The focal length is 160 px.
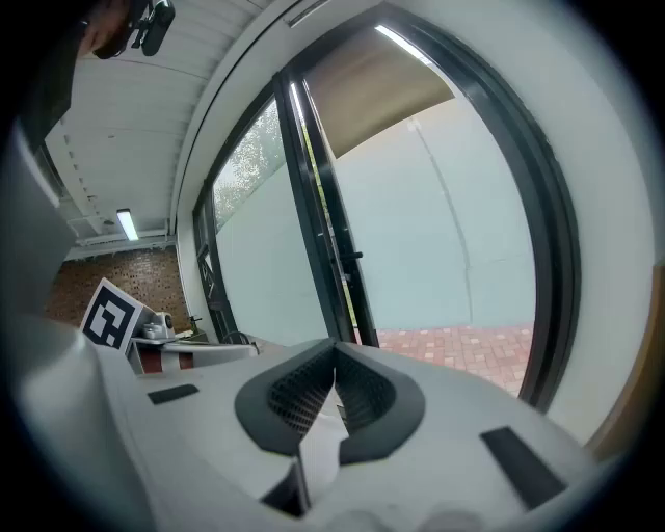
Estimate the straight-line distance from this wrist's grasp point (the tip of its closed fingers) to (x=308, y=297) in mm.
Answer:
676

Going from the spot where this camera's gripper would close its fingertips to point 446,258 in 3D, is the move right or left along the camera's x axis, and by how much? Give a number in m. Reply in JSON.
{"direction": "right", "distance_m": 0.377}

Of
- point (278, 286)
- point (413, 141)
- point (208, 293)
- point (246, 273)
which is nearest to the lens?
point (413, 141)

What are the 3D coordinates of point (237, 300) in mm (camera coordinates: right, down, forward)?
(-977, 389, 1406)

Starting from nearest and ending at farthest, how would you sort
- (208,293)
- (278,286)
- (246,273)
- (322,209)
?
(322,209) < (278,286) < (246,273) < (208,293)

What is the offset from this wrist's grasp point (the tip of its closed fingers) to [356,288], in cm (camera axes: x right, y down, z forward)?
(10.0, 5.2, 51.4)

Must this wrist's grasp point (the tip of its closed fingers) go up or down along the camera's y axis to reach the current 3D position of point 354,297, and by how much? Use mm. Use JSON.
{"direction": "down", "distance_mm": 92}

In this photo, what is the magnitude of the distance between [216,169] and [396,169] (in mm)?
1883

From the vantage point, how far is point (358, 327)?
624mm

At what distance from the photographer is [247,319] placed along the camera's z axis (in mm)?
1329

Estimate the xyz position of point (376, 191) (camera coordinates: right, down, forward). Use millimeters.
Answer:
(159, -264, 541)

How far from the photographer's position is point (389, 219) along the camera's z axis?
1.758 ft

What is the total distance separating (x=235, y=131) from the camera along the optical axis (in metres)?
1.015

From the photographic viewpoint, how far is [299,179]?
0.617 m

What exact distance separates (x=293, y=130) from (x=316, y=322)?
0.972 m

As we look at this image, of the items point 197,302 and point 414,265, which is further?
point 197,302

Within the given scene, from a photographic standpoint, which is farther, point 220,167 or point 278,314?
point 220,167

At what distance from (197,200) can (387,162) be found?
2585 mm

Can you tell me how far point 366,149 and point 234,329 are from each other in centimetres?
205.4

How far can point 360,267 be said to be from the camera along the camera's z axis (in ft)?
2.014

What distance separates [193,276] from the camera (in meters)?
1.970

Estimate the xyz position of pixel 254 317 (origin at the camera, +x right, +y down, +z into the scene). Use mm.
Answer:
(-698, 481, 1232)

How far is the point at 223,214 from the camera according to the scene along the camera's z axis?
134.1 cm

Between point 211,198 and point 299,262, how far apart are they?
5.437ft

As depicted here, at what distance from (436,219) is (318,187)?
483mm

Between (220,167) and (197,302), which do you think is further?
(197,302)

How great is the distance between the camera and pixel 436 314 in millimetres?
486
